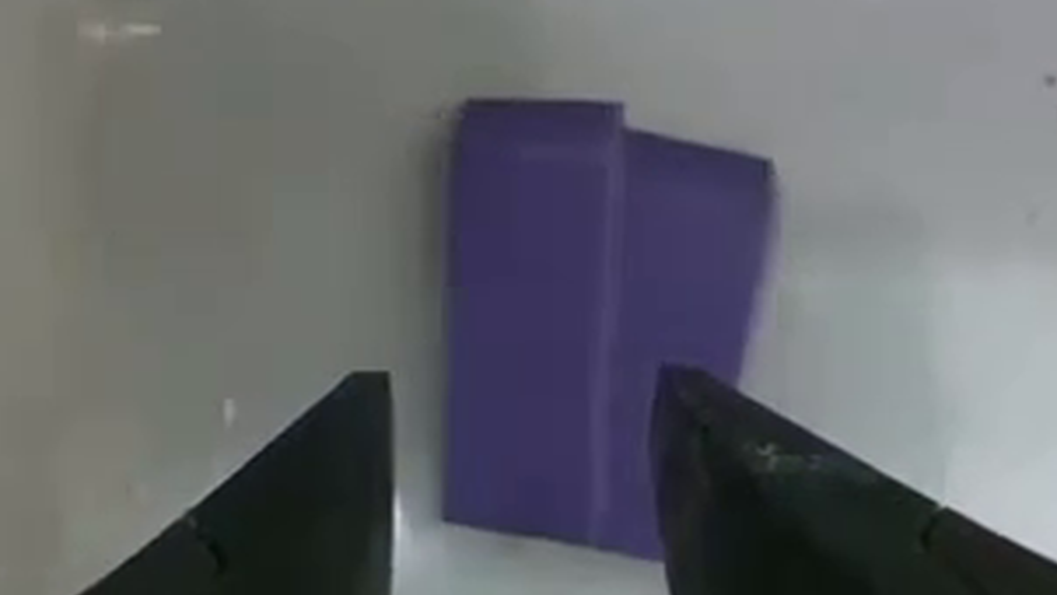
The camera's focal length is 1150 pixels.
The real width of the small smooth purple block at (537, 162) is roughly 0.02m.
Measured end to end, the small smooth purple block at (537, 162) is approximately 0.05m.
